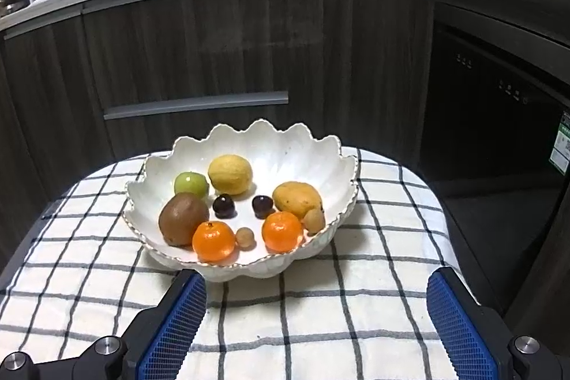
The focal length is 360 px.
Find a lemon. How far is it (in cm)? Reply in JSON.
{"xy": [229, 173], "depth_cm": 45.3}
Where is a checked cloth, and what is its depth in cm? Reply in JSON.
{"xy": [310, 356], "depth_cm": 28.9}
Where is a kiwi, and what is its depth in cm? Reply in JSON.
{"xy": [182, 217], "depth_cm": 38.1}
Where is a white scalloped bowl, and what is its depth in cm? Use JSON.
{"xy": [276, 139], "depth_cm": 52.7}
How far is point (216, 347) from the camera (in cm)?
29.5
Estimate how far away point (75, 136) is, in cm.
98.6
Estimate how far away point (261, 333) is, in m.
0.31
